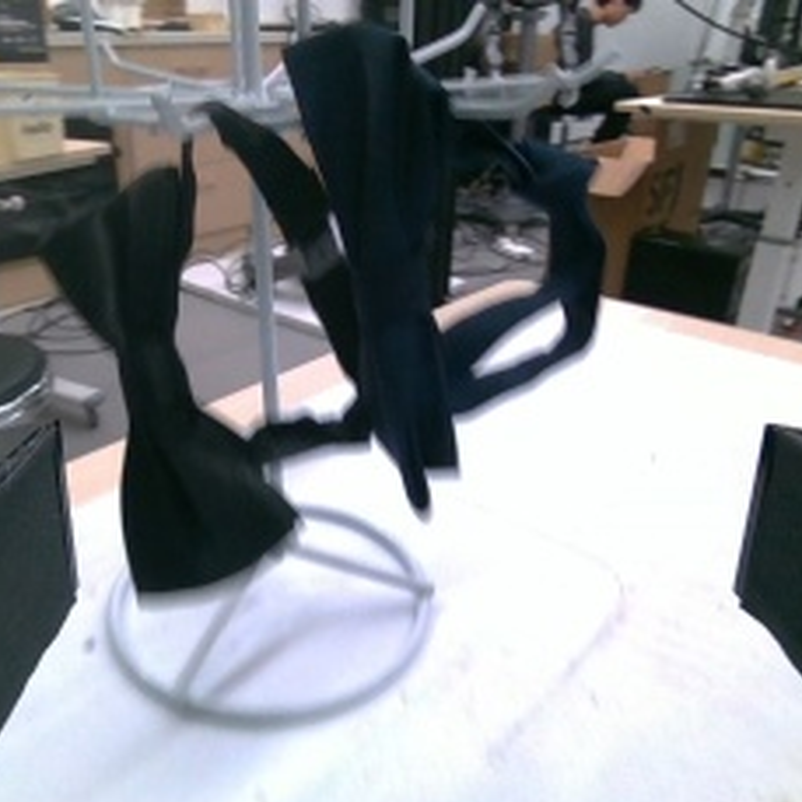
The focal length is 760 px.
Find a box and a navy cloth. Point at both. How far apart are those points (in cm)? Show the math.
Box: pixel (646, 190), depth: about 218.7 cm
Navy cloth: pixel (208, 516), depth: about 19.4 cm
Difference across the image: about 116.7 cm
Depth difference = 218.7 - 19.4 = 199.3 cm
Total distance = sqrt(difference across the image^2 + depth difference^2) = sqrt(116.7^2 + 199.3^2) = 231.0 cm
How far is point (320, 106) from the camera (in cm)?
17.7
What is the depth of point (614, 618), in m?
0.322
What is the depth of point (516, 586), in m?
0.340
